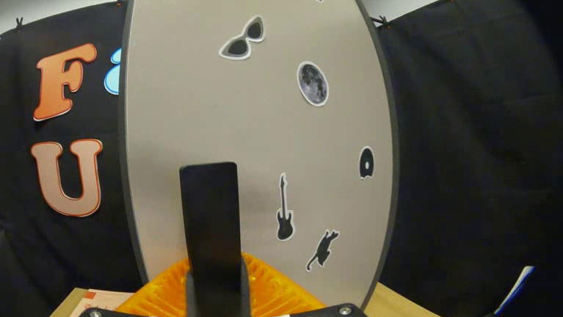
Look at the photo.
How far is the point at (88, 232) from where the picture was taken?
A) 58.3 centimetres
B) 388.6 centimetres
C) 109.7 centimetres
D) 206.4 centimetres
A)
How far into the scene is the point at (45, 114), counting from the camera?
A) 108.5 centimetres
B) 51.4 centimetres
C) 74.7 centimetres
B)
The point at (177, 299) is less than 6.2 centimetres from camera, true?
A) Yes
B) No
B)
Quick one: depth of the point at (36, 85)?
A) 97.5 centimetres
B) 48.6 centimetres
B)
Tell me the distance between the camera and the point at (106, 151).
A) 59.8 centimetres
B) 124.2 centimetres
A)
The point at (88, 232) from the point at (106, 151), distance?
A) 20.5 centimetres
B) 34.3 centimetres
B)
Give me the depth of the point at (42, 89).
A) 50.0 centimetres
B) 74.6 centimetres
A)
